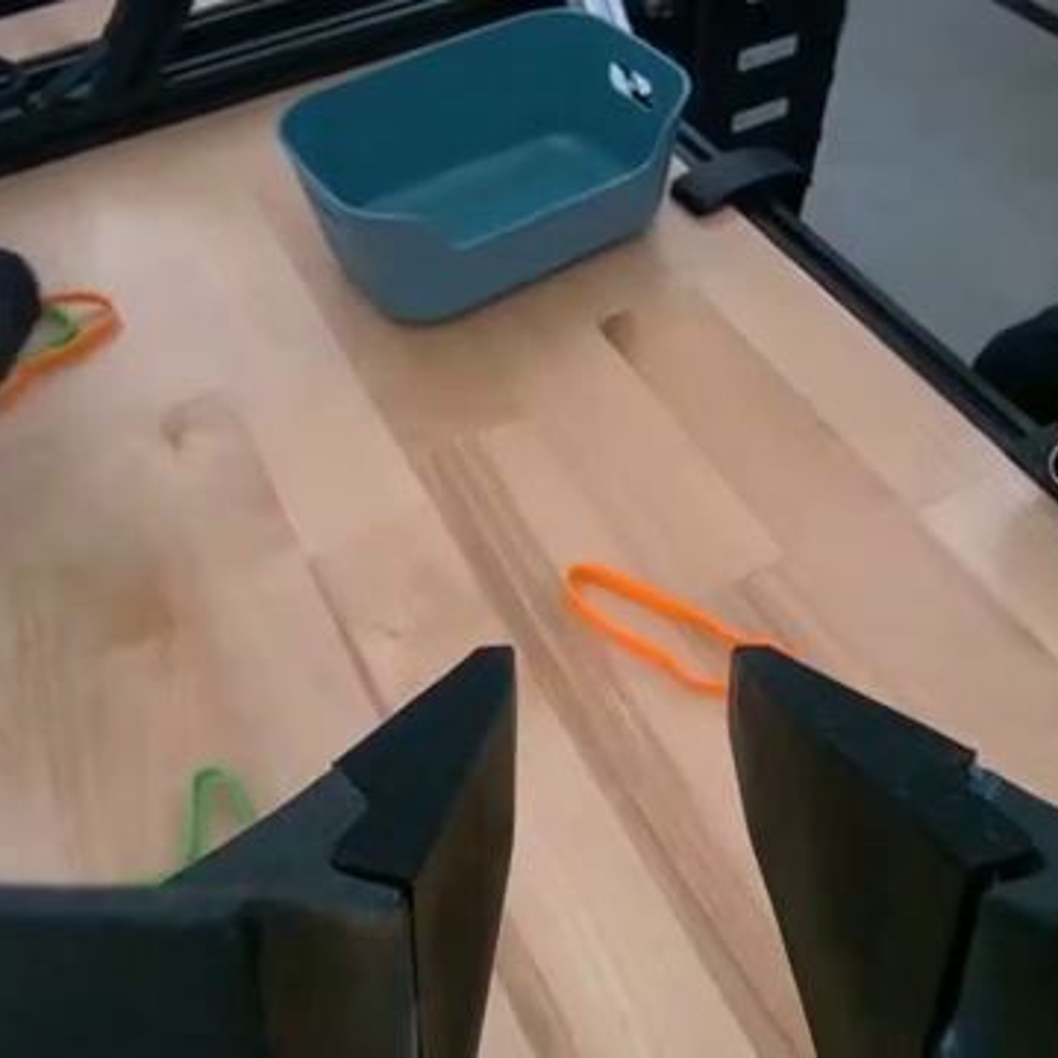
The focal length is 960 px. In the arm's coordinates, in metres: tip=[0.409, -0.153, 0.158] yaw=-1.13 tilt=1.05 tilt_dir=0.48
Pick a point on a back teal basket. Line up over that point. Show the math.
Back teal basket: pixel (480, 157)
Spot straight below the gripper: (625, 1039)
Gap right in the picture ≈ -0.049 m
Gap up in the picture ≈ 0.366 m
Picture right, in the arm's axes = (cos(yaw), sin(yaw)) = (cos(-1.13), sin(-1.13)) = (0.427, -0.904)
Picture up, in the arm's axes = (-sin(yaw), cos(yaw)) = (0.904, 0.427)
Move = gap right × picture right + gap up × picture up = -0.049 × (0.427, -0.904) + 0.366 × (0.904, 0.427) = (0.310, 0.201) m
Goal = tip + move = (0.409, -0.153) + (0.310, 0.201) = (0.719, 0.048) m
Length of the move = √(0.310² + 0.201²) = 0.369 m
Already lined up (within 0.02 m)? 0.369 ≥ 0.02, so no
